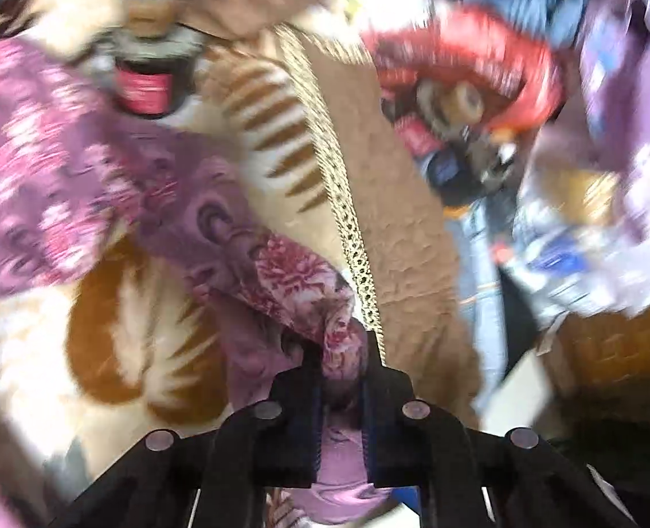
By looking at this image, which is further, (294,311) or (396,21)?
(396,21)

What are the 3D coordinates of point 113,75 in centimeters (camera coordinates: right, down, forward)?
(-13.3, -11.4, 16.6)

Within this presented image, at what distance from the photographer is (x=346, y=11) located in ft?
0.78

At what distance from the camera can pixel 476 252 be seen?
1.077 ft

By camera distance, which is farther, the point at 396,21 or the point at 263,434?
the point at 396,21

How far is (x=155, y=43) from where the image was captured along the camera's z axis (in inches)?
6.65

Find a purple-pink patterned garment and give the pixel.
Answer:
[43, 185]

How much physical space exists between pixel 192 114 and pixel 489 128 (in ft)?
0.89

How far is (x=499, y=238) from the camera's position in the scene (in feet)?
1.09

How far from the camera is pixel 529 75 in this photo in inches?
10.61

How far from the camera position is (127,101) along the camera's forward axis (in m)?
0.17

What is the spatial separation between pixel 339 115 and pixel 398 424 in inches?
8.04

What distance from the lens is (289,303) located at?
4.78 inches

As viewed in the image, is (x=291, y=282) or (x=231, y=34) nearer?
(x=291, y=282)

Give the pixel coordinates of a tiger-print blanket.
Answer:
(141, 363)

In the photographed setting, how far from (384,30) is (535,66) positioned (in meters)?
0.16

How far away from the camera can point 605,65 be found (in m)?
0.24

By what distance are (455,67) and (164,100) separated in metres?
0.25

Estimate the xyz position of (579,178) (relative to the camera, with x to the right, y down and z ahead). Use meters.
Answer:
(0.255, -0.084, 0.278)
